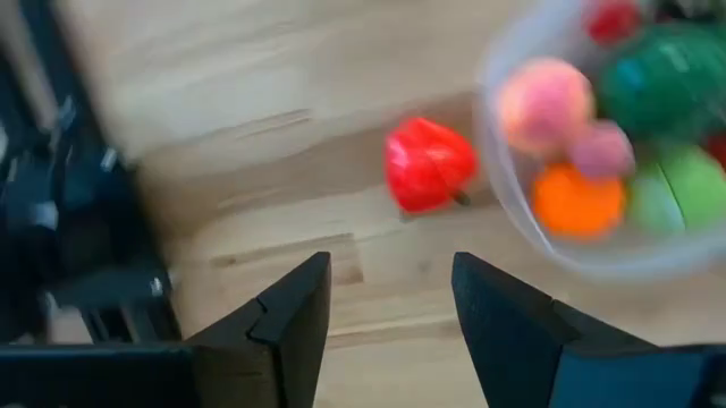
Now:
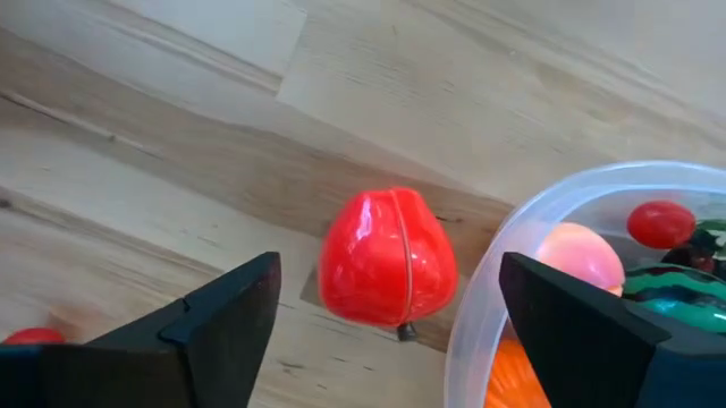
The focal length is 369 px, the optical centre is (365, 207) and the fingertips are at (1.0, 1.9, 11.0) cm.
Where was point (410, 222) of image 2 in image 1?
[422, 138]
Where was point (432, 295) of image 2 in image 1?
[461, 170]
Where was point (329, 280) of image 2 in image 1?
[400, 199]
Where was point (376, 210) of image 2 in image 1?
[403, 143]
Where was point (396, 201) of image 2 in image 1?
[409, 131]
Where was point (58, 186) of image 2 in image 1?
[249, 238]
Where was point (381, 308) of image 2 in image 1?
[436, 194]
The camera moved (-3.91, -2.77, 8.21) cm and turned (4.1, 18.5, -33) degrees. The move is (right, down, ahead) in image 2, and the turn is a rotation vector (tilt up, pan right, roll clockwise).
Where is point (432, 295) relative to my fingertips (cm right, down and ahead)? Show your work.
Match in image 1: (461, 170)
Lens distortion: small
Corrected for the turn = (461, 170) rotated by (-4.1, -18.5, 33) degrees = (343, 219)
Disparity in x = 343 - 432 = -89 px
Pixels from centre = 343 - 365 = -22 px
Depth = (focal length × move right - pixels from centre × move ahead) / disparity = (369 × (-3.91) - (-22) × 8.21) / (-89) = (-1442.79 - (-180.62)) / (-89) = -1262.17 / (-89) = 14.2 cm
Right of the camera = (x - centre x) × depth / focal length = (432 - 365) × 14.2 / 369 = 2.6 cm
Down from the camera = (y - centre y) × depth / focal length = (295 - 207) × 14.2 / 369 = 3.4 cm
Offset = (right, down, depth) - fingertips = (2.6, 3.4, 14.2) - (1.0, 1.9, 11.0) = (1.6, 1.5, 3.2) cm
Between the fingers? no
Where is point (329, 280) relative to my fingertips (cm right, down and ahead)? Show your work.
Match in image 1: (400, 199)
Lens distortion: small
Corrected for the turn = (400, 199) rotated by (-4.1, -18.5, 33) degrees = (277, 211)
Disparity in y = 211 - 280 = -69 px
Pixels from centre = 211 - 207 = 4 px
Depth = (focal length × move down - pixels from centre × move ahead) / disparity = (369 × (-2.77) - 4 × 8.21) / (-69) = (-1022.13 - 32.84) / (-69) = -1054.97 / (-69) = 15.3 cm
Right of the camera = (x - centre x) × depth / focal length = (329 - 365) × 15.3 / 369 = -1.5 cm
Down from the camera = (y - centre y) × depth / focal length = (280 - 207) × 15.3 / 369 = 3.0 cm
Offset = (right, down, depth) - fingertips = (-1.5, 3.0, 15.3) - (1.0, 1.9, 11.0) = (-2.5, 1.1, 4.3) cm
Between the fingers? no
